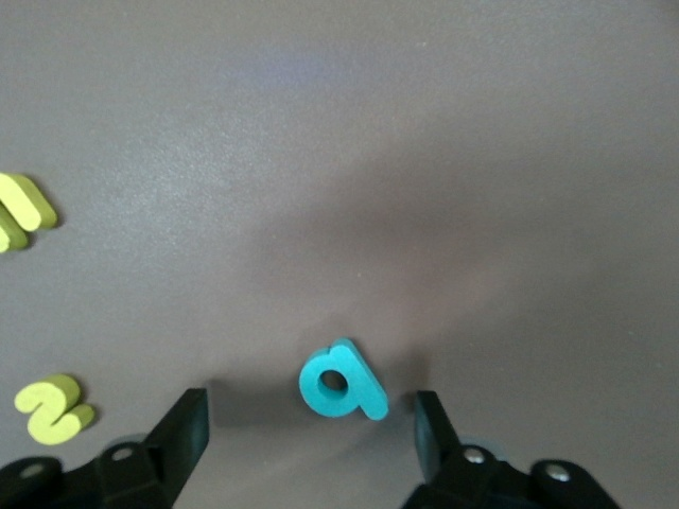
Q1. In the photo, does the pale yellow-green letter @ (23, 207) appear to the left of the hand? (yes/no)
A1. Yes.

